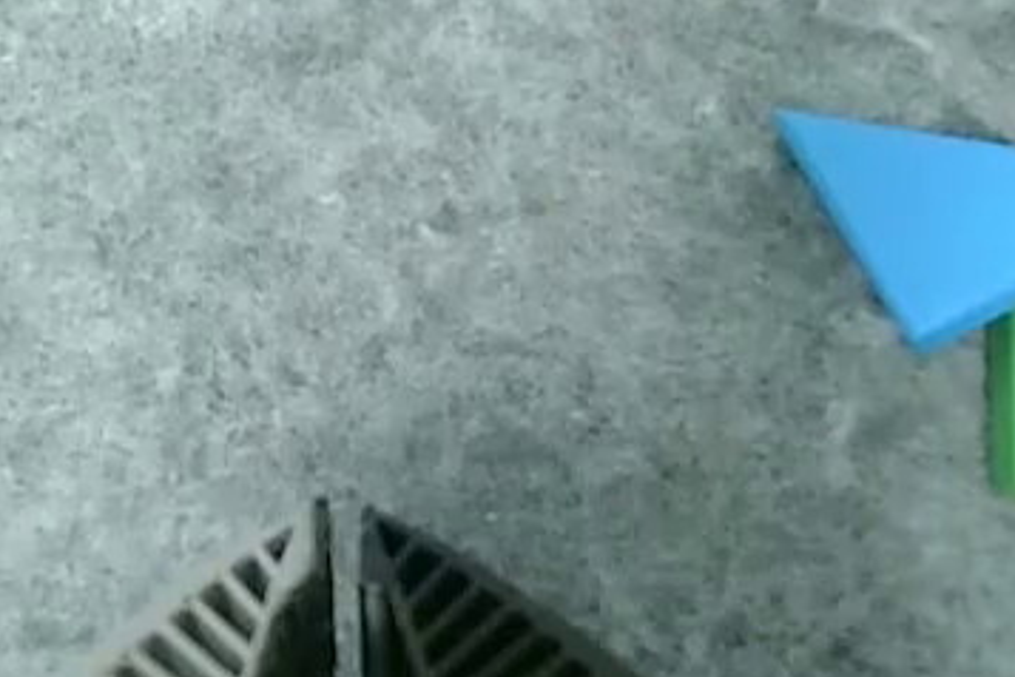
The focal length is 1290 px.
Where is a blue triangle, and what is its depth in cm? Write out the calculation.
Location: (970, 220)
Edges: (970, 327), (1000, 142)
Apparent span = √((1000 - 970)² + (327 - 142)²) = 187 px
Actual span ≈ 2.0 cm
Distance = focal length × actual span / apparent span = 1290 × 2.0 / 187 = 13.8 cm
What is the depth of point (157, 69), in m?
0.154
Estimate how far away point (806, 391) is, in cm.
14.5
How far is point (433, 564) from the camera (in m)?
0.121
